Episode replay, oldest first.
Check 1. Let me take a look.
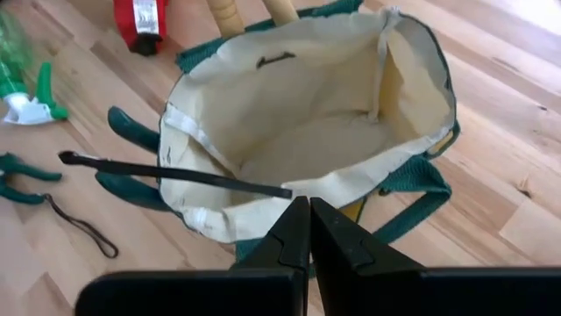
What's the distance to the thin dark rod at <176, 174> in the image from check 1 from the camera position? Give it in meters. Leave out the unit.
0.170

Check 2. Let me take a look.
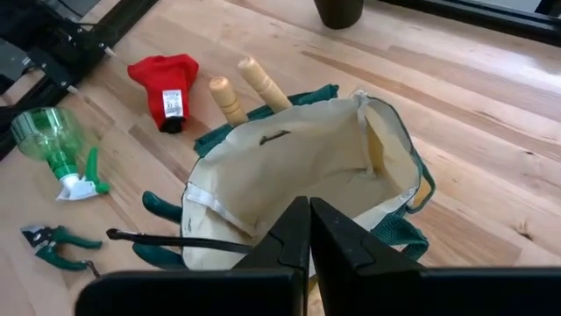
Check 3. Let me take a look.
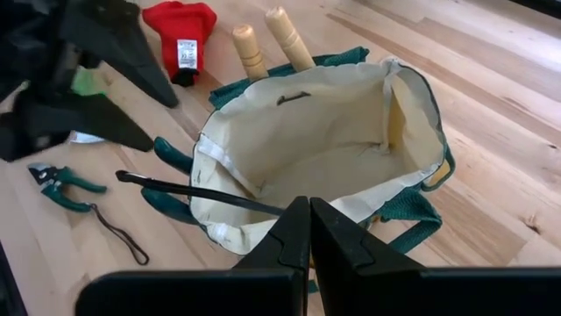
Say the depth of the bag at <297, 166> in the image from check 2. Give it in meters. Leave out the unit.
0.312

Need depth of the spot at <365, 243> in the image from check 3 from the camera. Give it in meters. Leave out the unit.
0.068

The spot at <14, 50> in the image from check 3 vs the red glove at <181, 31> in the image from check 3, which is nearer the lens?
spot at <14, 50> in the image from check 3

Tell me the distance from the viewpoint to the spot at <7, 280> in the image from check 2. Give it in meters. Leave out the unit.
0.433

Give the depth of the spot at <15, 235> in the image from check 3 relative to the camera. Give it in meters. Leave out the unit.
0.427

